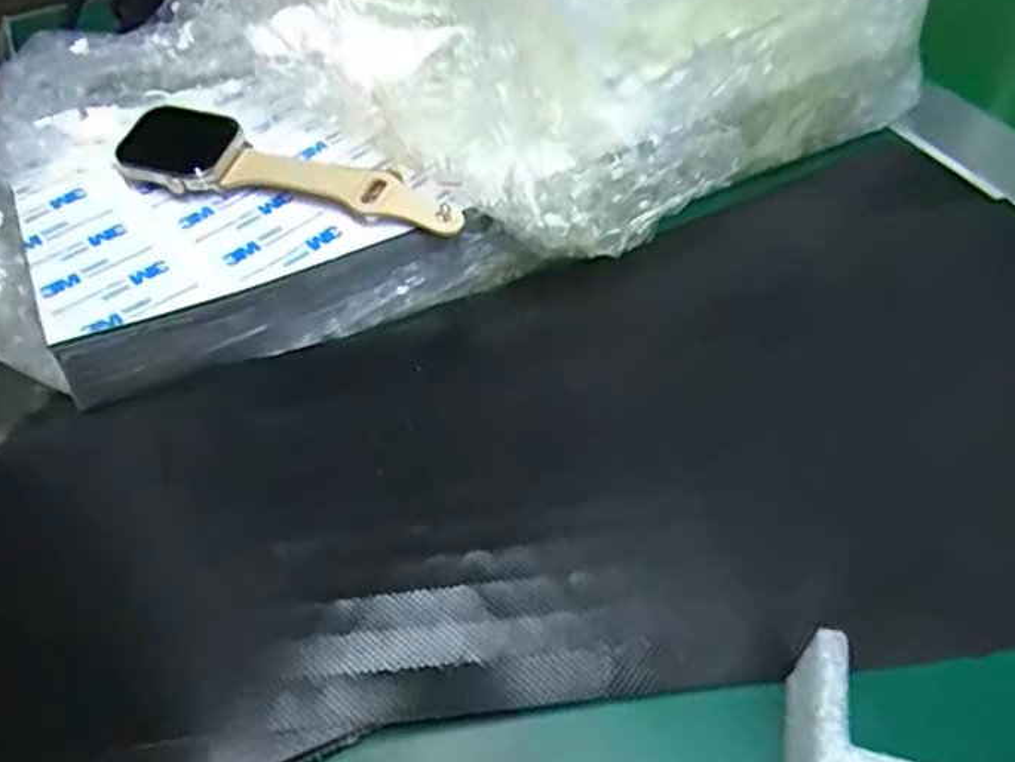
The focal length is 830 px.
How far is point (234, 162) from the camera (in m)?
0.288
